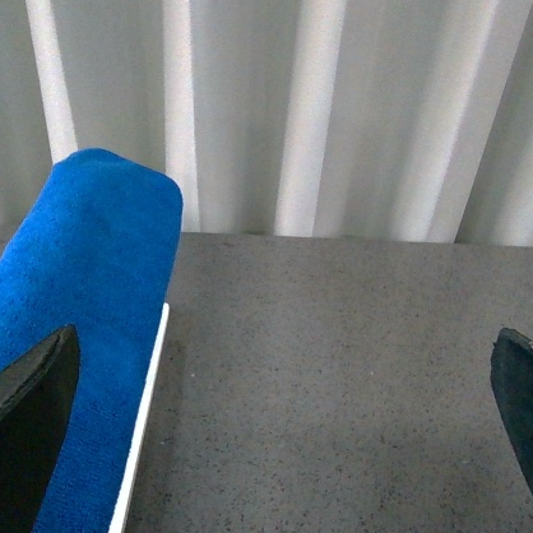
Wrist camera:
Work out how far the gripper fingertips are from the blue towel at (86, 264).
Answer: 25.7 centimetres
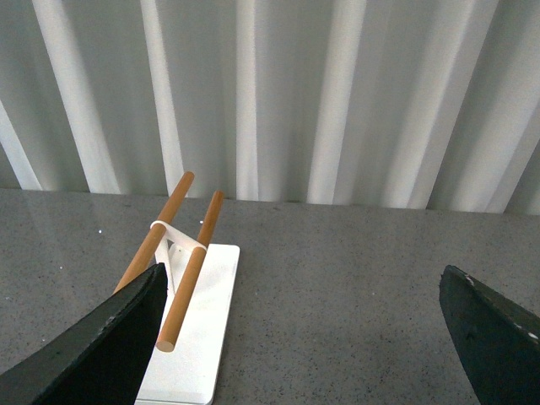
Work out how far the gripper fingertips are from the white stand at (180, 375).
Answer: 32.3 centimetres
